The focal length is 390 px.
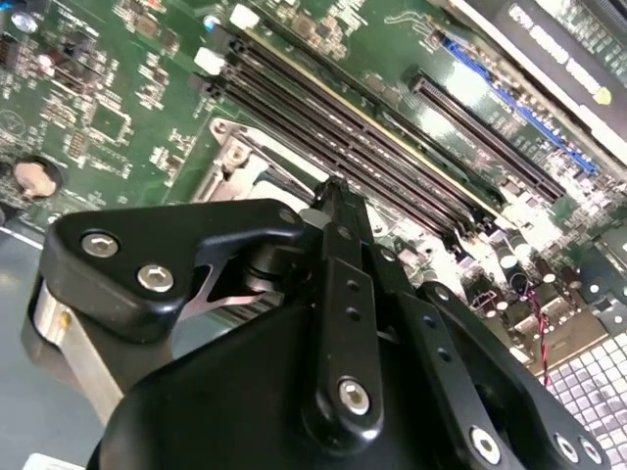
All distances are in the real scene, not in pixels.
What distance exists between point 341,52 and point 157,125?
92 mm

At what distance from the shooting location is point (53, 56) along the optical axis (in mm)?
160

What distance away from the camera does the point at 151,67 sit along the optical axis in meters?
0.17

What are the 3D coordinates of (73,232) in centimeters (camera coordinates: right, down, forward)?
(-4.6, 0.0, 7.4)

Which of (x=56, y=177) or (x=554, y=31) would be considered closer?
(x=554, y=31)

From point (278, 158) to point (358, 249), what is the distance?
86mm

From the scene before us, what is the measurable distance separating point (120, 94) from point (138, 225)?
12.1 cm

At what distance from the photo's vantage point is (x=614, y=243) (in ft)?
0.64

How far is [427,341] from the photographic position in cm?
8.6

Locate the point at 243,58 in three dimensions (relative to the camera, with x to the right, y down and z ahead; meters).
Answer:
(-0.028, -0.072, 0.159)

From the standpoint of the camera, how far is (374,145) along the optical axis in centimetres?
18.0

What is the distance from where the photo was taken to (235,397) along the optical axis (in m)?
0.06

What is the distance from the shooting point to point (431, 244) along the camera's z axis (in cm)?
21.2

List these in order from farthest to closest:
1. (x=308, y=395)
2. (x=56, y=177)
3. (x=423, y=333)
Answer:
1. (x=56, y=177)
2. (x=423, y=333)
3. (x=308, y=395)

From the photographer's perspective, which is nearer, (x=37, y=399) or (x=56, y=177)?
(x=56, y=177)

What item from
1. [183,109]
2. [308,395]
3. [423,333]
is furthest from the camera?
[183,109]

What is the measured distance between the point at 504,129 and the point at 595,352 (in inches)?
4.94

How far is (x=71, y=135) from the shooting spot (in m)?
0.19

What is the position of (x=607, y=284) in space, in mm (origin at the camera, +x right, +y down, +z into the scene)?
(155, 28, 201)

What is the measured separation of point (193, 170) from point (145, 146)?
0.03m

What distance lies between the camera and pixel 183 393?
60 mm

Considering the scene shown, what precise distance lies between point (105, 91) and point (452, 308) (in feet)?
0.57

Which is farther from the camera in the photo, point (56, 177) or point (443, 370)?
point (56, 177)
